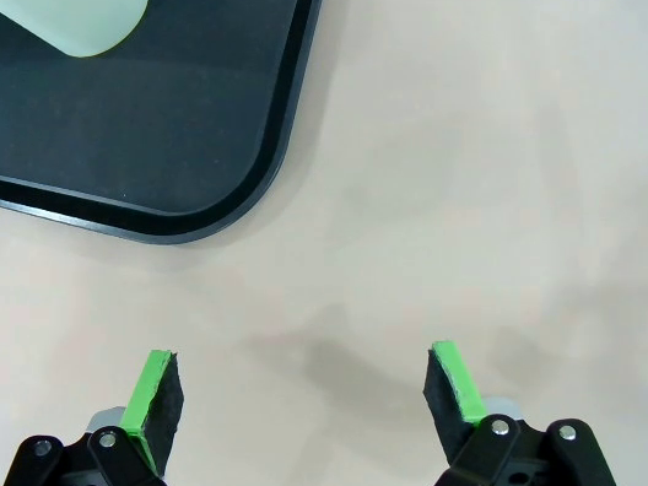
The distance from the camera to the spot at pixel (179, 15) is 20.9 centimetres.
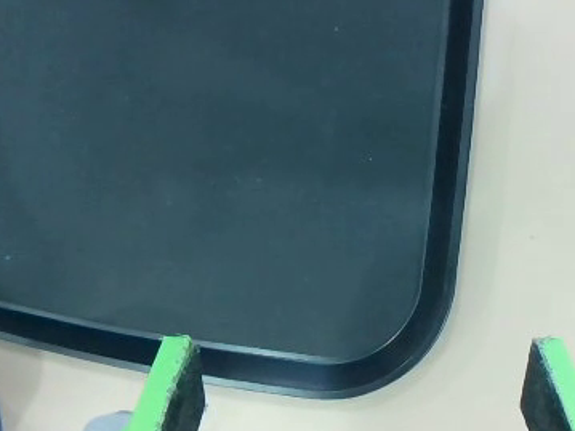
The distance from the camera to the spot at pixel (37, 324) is 30.3 centimetres.
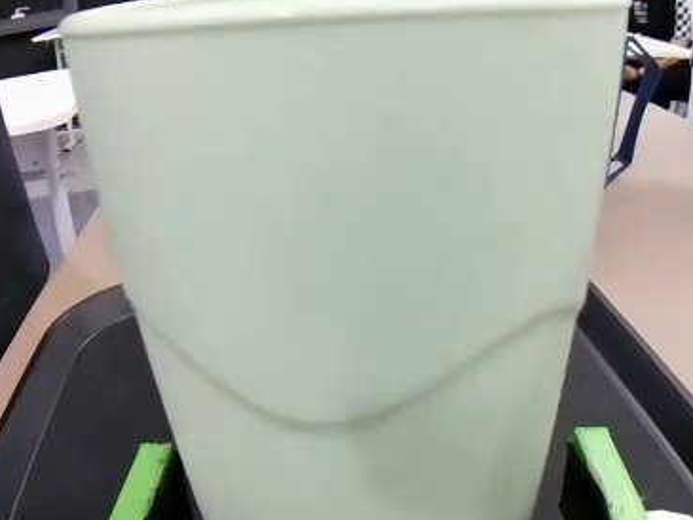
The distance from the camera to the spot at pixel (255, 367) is 8.7 centimetres.
